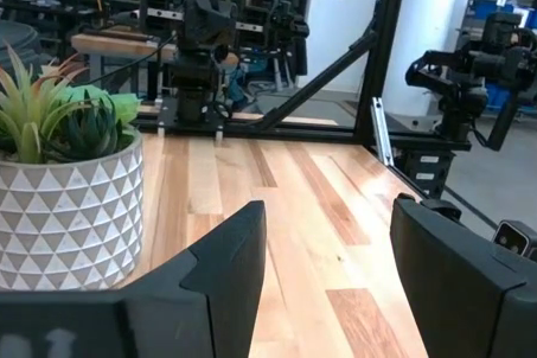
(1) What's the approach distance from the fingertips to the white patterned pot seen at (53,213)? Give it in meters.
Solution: 0.150 meters along the approach axis.
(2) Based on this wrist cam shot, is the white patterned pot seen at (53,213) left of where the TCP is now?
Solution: yes
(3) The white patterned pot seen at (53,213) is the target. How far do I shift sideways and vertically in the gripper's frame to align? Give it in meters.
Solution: The gripper should go 0.185 meters left and 0.085 meters down.
